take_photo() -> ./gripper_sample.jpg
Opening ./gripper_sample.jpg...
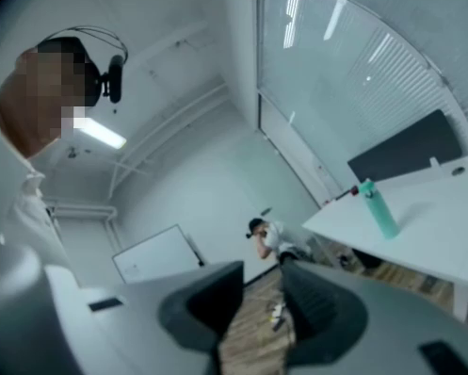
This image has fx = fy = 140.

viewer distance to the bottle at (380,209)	0.3 m
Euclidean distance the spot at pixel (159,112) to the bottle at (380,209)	3.5 m
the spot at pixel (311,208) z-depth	2.3 m
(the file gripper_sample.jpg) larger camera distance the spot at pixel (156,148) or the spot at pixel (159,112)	the spot at pixel (156,148)
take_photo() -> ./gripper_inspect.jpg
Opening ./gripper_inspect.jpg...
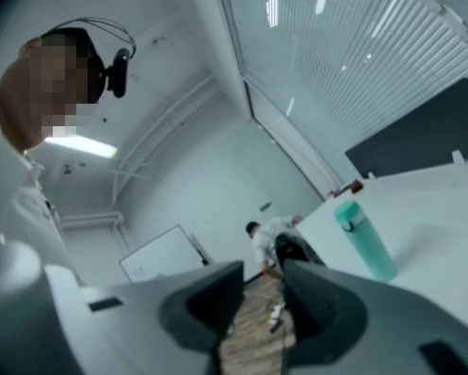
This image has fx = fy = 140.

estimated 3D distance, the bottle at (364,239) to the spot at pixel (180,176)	3.2 m
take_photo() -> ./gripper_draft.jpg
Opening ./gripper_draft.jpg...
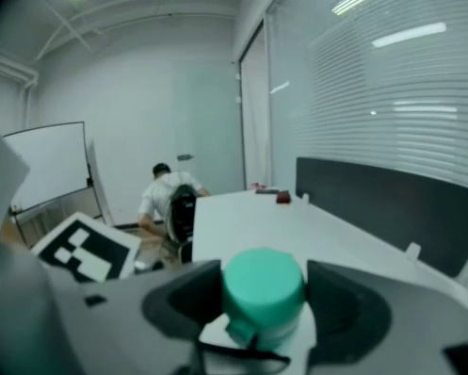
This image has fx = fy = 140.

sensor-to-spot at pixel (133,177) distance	2.1 m
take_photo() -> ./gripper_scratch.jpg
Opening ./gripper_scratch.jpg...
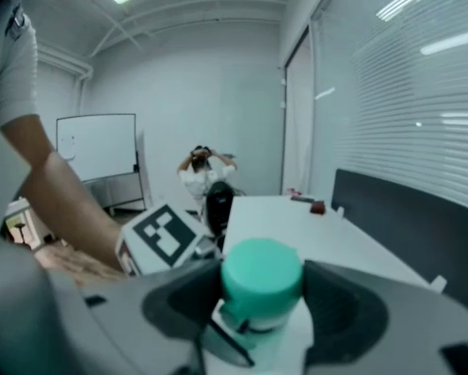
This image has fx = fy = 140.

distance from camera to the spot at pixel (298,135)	2.2 m
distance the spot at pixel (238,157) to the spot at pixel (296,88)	1.3 m
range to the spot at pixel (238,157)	2.1 m
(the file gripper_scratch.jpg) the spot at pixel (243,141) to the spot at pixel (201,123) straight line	0.8 m
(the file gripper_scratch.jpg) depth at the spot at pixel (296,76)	1.5 m
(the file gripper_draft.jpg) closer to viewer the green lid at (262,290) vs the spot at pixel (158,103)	the green lid at (262,290)
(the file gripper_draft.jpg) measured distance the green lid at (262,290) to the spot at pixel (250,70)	2.3 m
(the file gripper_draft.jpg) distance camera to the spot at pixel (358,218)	0.4 m
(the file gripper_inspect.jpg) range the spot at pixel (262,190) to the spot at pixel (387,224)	2.1 m
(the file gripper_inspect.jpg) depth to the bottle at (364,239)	0.2 m
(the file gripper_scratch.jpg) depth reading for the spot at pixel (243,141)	2.1 m
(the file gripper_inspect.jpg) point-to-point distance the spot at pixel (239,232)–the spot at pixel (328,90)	2.5 m
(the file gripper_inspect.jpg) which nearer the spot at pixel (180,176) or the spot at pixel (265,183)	the spot at pixel (265,183)
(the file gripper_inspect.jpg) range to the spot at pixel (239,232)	2.6 m
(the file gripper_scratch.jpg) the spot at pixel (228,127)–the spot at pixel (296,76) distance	1.2 m
